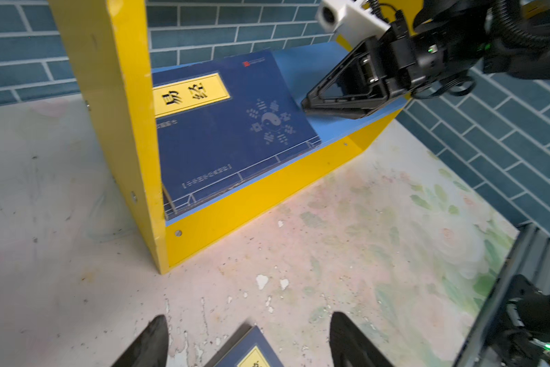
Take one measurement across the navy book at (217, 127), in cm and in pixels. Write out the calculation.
Real size ~ 14.0 cm
Edge pixels: (187, 66), (244, 181)
Size in the image = sqrt((244 - 187)**2 + (181 - 66)**2) = 128 px
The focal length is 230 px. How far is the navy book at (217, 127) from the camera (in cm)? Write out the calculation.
Depth = focal length * real size / size in the image = 230 * 14.0 / 128 = 25.2 cm
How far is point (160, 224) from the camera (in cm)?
20.3
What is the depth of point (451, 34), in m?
0.232
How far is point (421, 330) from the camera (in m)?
0.367
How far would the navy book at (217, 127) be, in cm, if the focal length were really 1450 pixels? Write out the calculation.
Depth = focal length * real size / size in the image = 1450 * 14.0 / 128 = 158.6 cm
